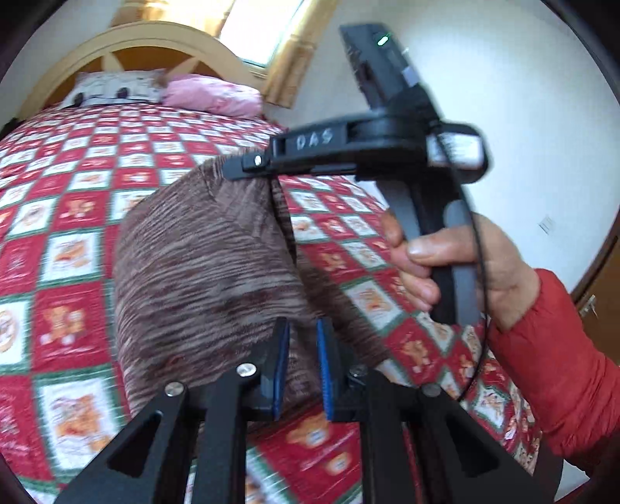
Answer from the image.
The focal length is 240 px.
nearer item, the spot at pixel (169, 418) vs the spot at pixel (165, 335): The spot at pixel (169, 418)
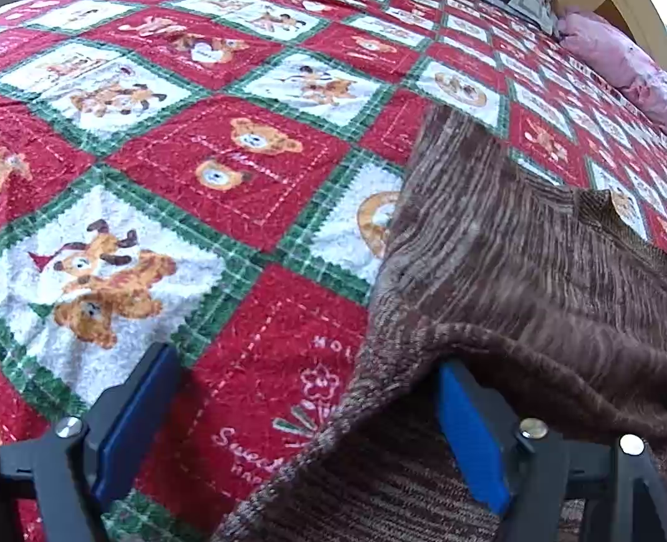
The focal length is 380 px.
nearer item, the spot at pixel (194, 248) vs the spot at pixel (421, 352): The spot at pixel (421, 352)
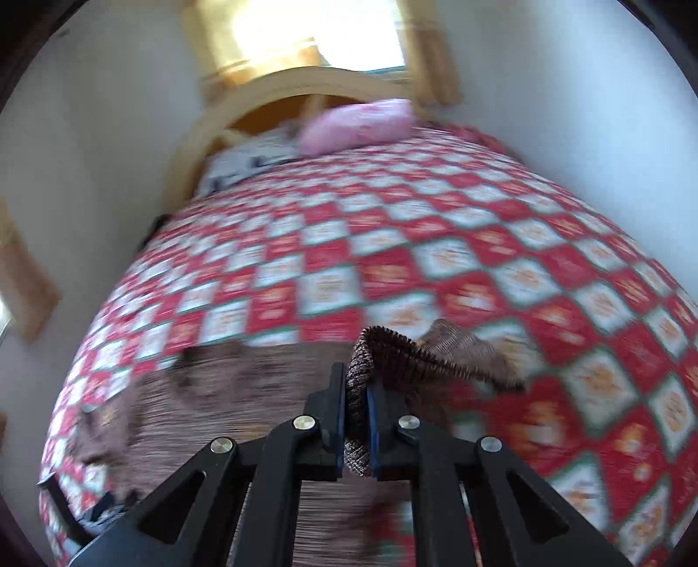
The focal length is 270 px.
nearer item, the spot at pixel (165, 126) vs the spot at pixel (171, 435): The spot at pixel (171, 435)
